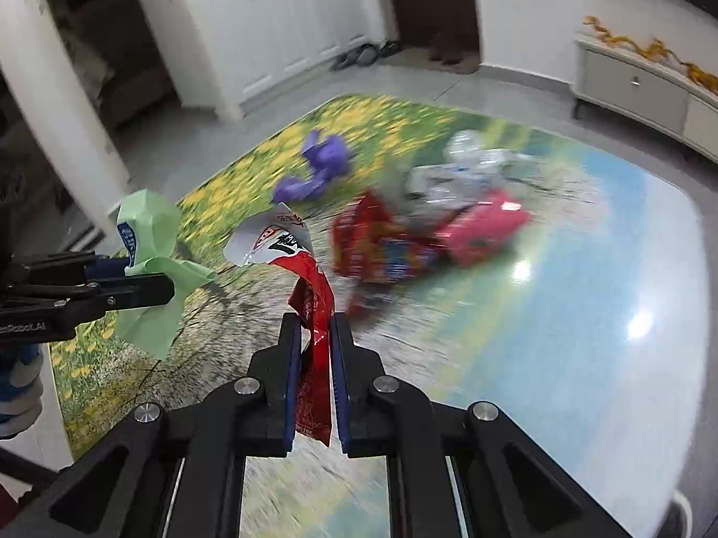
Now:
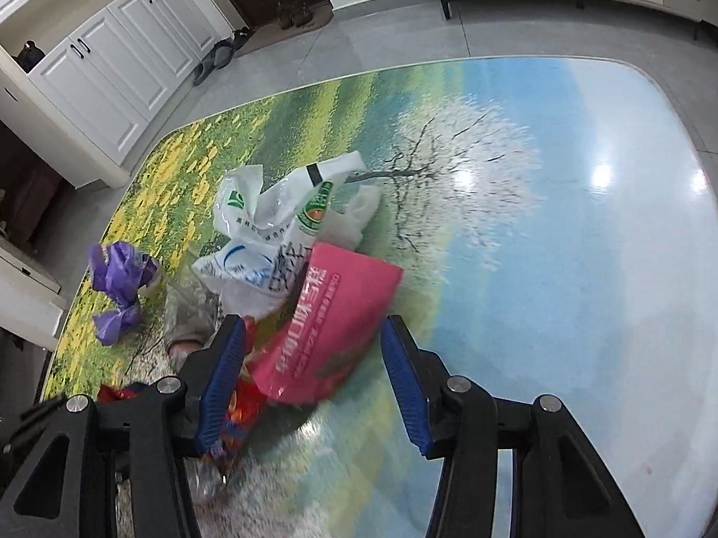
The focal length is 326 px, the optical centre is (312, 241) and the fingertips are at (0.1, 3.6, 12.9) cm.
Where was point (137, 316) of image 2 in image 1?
[321, 193]
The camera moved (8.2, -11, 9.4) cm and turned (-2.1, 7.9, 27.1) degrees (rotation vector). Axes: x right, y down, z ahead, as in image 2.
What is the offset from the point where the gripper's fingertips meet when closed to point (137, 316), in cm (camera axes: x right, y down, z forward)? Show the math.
In image 1: (321, 193)
Lens distortion: too large to triangulate
Estimated depth ≈ 22.8 cm
Right of the camera ≈ -14.0 cm
Down from the camera ≈ 6.0 cm
From the fingertips = (right, down, depth) - fingertips = (-14.0, 6.0, 22.8) - (0.1, 3.6, 12.9) = (-14.1, 2.4, 9.9) cm
Would closing now pinch that exact spot? no
